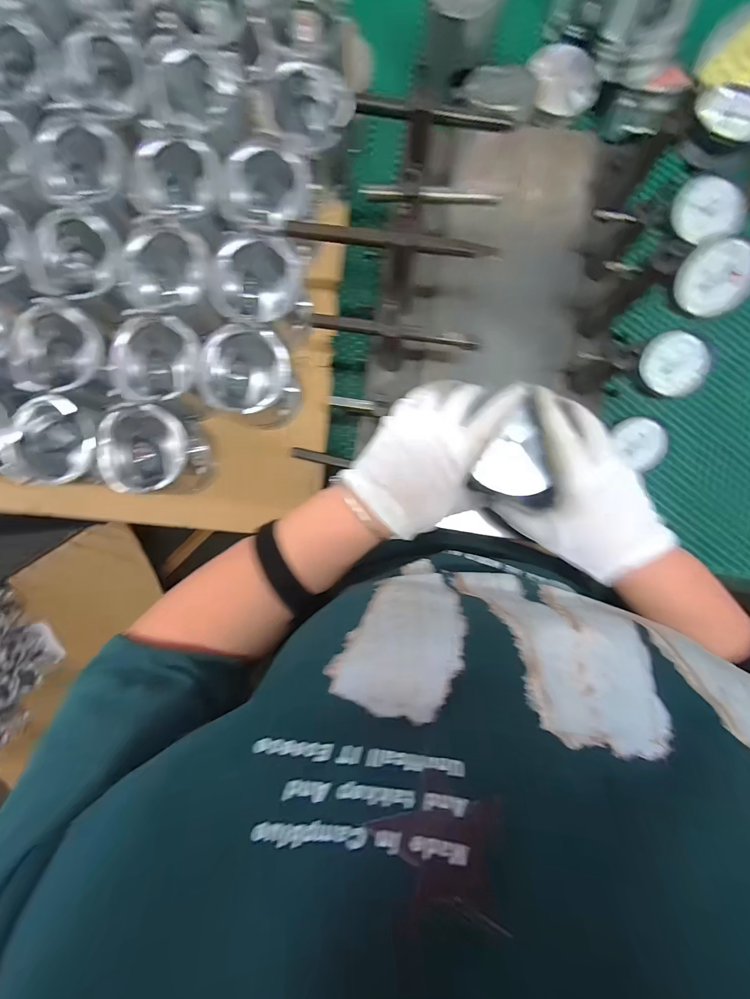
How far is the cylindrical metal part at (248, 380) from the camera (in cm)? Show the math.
Edge pixels: (196, 387), (300, 387)
True size ≈ 10.9 cm
Apparent size = 300 − 196 = 104 px
Focal length ≈ 360 px
Depth = focal length × true size ÷ apparent size = 360 × 10.9 ÷ 104 = 37.7 cm
